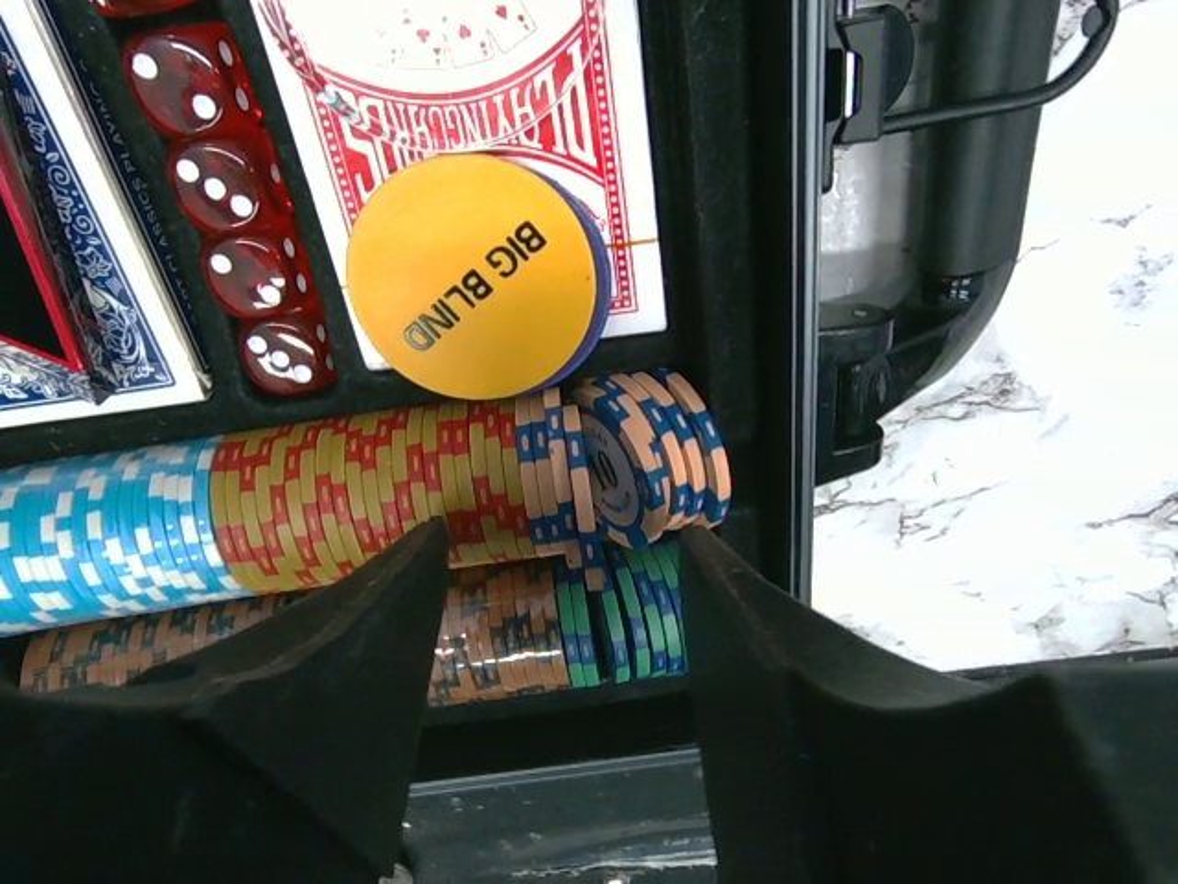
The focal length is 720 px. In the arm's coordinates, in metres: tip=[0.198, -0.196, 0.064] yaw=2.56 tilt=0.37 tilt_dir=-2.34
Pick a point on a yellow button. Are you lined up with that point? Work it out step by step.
Yellow button: at (472, 277)
Spot straight below the gripper: (562, 524)
Offset right in the image ≈ -0.015 m
Offset up in the image ≈ 0.051 m
Image right, in the arm's axes = (cos(yaw), sin(yaw)) = (cos(2.56), sin(2.56)) = (-0.836, 0.549)
Image up, in the arm's axes = (-sin(yaw), cos(yaw)) = (-0.549, -0.836)
Move = offset right × image right + offset up × image up = -0.015 × (-0.836, 0.549) + 0.051 × (-0.549, -0.836) = (-0.015, -0.051) m
New position = tip + move = (0.198, -0.196) + (-0.015, -0.051) = (0.183, -0.247) m
Length of the move = √((-0.015)² + (-0.051)²) = 0.053 m
Lined up (within 0.02 m)? 0.053 ≥ 0.02, so no
